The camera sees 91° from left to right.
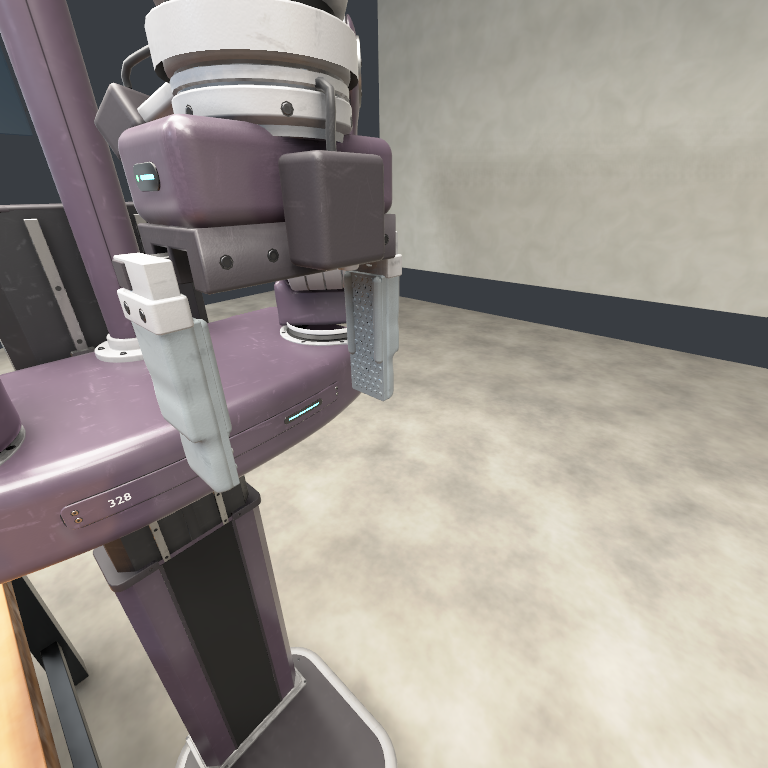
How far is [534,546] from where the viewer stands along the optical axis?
1.67 metres

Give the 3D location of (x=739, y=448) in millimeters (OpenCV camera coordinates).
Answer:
(2147, 390, 2281)

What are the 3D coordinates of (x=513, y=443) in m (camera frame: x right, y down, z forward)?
(0.808, 0.371, 2.357)

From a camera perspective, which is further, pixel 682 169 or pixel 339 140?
pixel 682 169

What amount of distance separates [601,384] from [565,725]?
2.50 m

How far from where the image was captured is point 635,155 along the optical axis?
15.903 feet

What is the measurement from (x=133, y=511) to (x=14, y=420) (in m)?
0.10

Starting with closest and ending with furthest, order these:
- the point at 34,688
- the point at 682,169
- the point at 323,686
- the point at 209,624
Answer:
the point at 34,688 → the point at 209,624 → the point at 323,686 → the point at 682,169

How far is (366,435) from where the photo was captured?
245.6 cm

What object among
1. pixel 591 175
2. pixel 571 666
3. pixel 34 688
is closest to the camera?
pixel 34 688

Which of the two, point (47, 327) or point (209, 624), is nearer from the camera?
point (47, 327)

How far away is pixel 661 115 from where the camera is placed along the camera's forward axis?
14.966 ft

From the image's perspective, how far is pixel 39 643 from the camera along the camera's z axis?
1101 millimetres

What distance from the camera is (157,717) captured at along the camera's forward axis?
3.748 feet

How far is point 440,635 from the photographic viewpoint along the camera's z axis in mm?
1343

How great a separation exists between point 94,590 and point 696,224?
6590 millimetres

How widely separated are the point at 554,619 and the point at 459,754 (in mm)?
557

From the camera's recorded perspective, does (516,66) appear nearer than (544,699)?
No

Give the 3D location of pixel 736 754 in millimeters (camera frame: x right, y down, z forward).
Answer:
(981, 1031, 1050)

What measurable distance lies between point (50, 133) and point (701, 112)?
6320 mm

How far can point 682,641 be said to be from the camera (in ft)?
4.31

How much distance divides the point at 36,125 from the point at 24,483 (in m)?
0.31

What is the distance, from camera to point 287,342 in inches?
17.87
